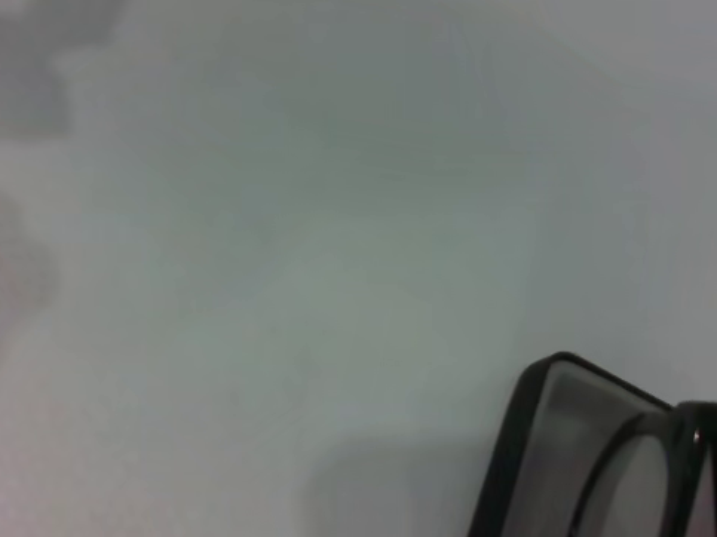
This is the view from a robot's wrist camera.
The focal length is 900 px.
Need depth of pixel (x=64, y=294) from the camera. 0.232 meters
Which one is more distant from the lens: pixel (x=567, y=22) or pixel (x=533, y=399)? pixel (x=567, y=22)
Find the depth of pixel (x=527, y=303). 0.286 meters
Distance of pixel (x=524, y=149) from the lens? 0.302 meters
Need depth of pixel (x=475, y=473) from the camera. 0.263 meters
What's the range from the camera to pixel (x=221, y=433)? 0.238 meters
